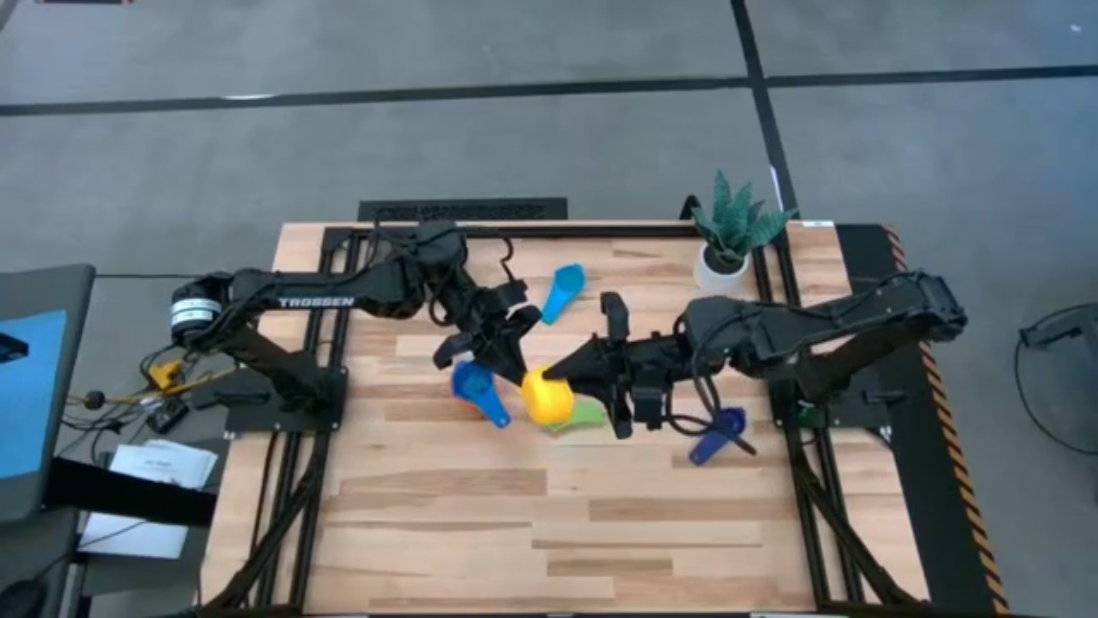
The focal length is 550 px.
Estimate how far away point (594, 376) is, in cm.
65.2
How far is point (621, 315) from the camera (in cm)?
57.1
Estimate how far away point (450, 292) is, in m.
0.742
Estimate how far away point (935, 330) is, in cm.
65.1
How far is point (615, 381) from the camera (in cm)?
64.6
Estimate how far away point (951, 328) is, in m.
0.648
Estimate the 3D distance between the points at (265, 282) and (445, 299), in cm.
22.2
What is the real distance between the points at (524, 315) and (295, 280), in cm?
30.1
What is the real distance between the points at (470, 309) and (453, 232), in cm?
10.3
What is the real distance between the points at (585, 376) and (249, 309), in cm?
41.8
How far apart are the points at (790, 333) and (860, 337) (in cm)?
24.1
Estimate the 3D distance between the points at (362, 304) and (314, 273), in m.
0.073
